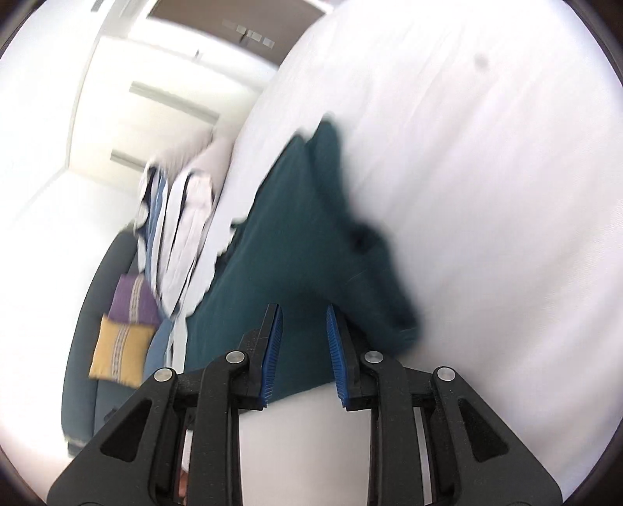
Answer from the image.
The spot at pixel x=332, y=110 appears at a camera distance of 240 millimetres.
The Euclidean distance from the spot at pixel x=347, y=146 to the spot at pixel x=379, y=170 measures 56 millimetres.
In camera coordinates, the spot at pixel x=379, y=170 has a depth of 145 millimetres.
From the lens, the spot at pixel x=109, y=197 is about 1918 millimetres away.
